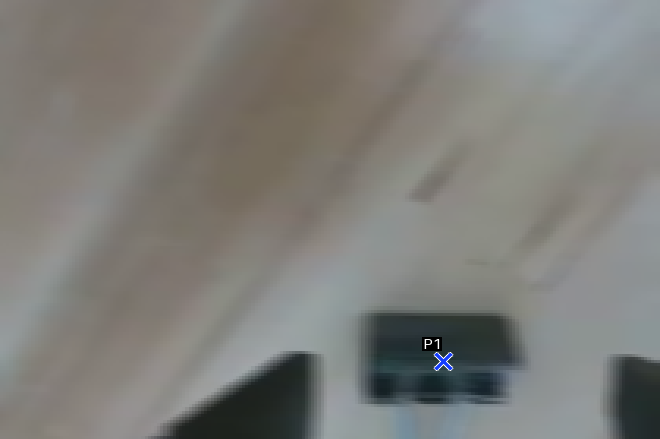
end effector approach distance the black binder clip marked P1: 0.03 m
